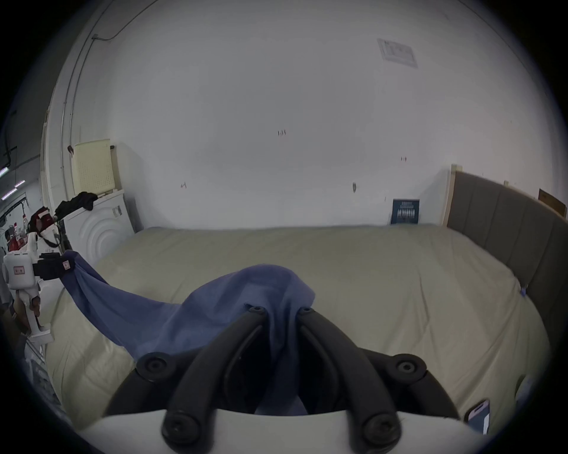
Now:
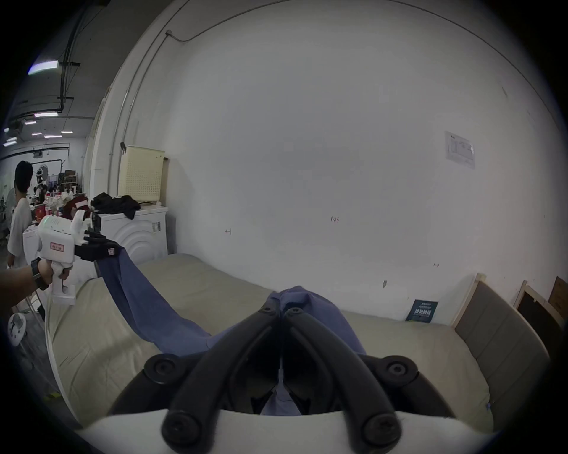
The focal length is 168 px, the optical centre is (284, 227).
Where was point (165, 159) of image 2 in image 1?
[112, 147]
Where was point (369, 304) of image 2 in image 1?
[344, 214]
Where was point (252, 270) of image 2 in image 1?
[216, 215]
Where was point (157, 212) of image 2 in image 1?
[114, 197]
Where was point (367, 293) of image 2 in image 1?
[339, 201]
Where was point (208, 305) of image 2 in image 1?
[175, 256]
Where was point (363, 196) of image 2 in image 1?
[304, 104]
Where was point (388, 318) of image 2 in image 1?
[370, 225]
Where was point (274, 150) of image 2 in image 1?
[209, 91]
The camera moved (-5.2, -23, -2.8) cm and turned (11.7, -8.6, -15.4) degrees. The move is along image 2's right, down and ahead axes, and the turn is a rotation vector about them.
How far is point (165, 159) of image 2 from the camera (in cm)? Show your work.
In image 1: (112, 147)
Lens distortion: too large to triangulate
Depth: about 122.6 cm
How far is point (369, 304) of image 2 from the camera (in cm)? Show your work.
In image 1: (344, 214)
Lens distortion: too large to triangulate
Depth: about 79.2 cm
